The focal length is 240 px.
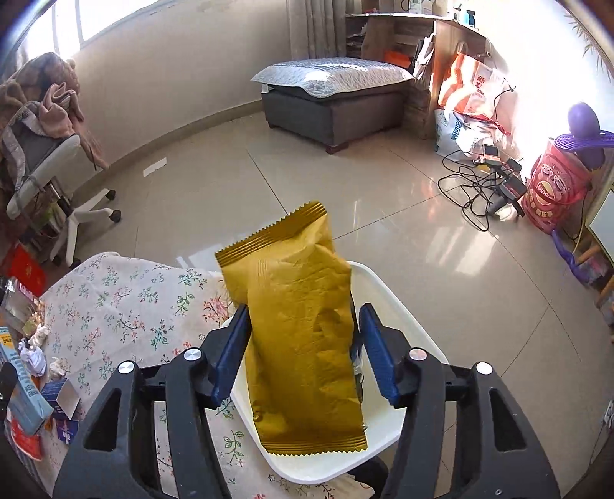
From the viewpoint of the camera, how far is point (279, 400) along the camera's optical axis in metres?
0.095

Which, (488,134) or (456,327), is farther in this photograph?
(488,134)

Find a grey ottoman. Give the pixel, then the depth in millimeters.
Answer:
[334,100], 784 millimeters

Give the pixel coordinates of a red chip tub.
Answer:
(553,192)

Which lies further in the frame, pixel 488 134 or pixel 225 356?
pixel 488 134

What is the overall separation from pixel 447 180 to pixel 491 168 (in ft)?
0.869

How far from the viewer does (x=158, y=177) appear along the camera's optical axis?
1053mm

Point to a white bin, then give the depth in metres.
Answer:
(384, 434), 0.177 metres

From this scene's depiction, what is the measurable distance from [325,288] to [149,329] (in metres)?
0.283

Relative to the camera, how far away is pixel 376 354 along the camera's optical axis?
85 mm

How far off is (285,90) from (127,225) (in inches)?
37.48

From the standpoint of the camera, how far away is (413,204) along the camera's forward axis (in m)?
0.741

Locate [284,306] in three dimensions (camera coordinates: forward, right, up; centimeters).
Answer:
(10.2, -1.0, -2.4)

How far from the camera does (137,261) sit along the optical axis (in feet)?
1.226

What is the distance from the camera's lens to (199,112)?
131.8cm

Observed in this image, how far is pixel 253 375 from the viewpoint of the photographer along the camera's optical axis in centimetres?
10.1

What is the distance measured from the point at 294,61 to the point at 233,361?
4.499 ft

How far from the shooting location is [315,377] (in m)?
0.092

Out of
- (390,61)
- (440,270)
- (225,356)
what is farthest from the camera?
(390,61)

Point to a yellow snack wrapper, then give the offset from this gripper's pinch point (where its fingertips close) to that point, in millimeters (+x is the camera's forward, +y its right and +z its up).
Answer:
(299, 346), offset (-34, -4, -4)

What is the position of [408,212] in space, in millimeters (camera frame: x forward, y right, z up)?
(722, 333, 127)
